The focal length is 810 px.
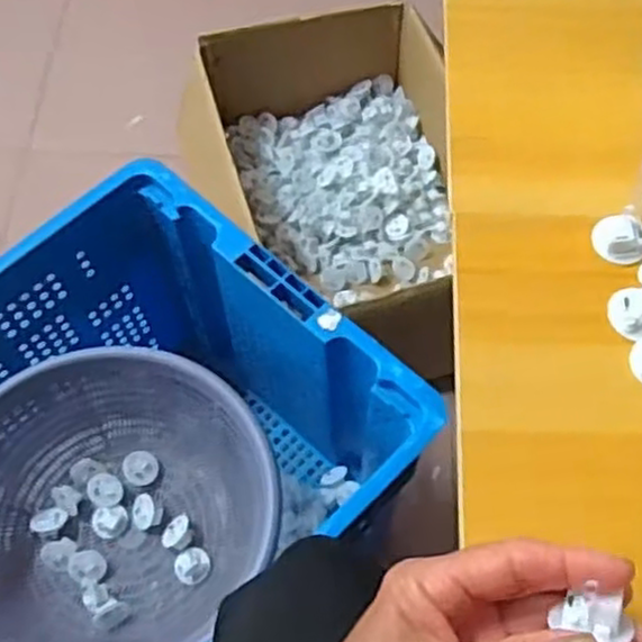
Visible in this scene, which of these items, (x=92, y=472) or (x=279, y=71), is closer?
(x=92, y=472)

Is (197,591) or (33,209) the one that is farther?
(33,209)

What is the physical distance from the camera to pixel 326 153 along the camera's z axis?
1.142 m

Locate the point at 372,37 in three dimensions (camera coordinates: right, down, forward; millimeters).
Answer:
(75, -397, 1163)

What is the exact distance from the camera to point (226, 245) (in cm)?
75.9

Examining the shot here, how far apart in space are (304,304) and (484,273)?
0.957ft

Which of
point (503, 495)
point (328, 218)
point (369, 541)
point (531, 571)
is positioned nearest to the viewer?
point (531, 571)

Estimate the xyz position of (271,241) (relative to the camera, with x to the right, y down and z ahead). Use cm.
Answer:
(-6.3, -10.4, 108.9)

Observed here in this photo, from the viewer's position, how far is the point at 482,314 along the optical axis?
44.5cm

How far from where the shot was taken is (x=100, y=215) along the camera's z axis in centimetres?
80.8

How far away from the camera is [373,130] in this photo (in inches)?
45.42

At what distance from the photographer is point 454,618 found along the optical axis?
31.2 cm

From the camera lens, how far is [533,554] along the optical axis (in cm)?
30.7

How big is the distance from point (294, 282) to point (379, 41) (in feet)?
1.868

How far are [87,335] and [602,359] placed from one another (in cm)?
61.0

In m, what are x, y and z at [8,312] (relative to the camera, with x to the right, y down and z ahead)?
(-0.286, -0.007, 0.781)

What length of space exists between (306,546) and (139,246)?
15.58 inches

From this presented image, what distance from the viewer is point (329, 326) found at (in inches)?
27.96

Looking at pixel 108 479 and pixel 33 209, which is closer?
pixel 108 479

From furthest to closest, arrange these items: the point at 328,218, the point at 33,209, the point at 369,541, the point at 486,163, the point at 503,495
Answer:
1. the point at 33,209
2. the point at 328,218
3. the point at 369,541
4. the point at 486,163
5. the point at 503,495

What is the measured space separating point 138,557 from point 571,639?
0.574 meters

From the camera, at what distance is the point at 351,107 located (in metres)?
1.191

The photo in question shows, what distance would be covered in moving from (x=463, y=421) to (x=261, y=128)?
2.804 feet
